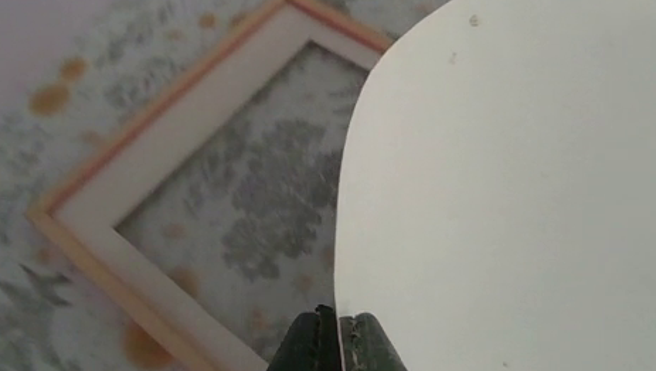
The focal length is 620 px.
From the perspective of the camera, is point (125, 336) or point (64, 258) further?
point (64, 258)

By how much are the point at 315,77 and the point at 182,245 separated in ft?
0.659

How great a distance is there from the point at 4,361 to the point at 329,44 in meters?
0.386

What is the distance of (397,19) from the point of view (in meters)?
0.613

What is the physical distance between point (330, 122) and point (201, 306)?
0.639ft

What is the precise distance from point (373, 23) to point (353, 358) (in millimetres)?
567

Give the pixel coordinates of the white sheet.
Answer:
(642, 183)

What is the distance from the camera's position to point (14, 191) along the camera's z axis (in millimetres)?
536

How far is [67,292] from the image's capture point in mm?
491

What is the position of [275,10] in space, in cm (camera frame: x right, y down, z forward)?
(-5.4, -18.2, 62.3)

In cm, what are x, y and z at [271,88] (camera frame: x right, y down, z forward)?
(-5.4, -9.3, 57.8)

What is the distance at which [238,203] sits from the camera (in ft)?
1.710

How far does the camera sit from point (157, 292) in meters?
0.488

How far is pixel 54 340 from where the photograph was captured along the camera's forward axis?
0.473 meters

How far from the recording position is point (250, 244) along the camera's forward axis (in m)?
0.503

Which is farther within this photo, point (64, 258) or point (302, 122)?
point (302, 122)

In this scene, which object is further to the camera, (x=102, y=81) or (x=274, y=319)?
(x=102, y=81)

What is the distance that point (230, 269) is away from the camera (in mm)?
494
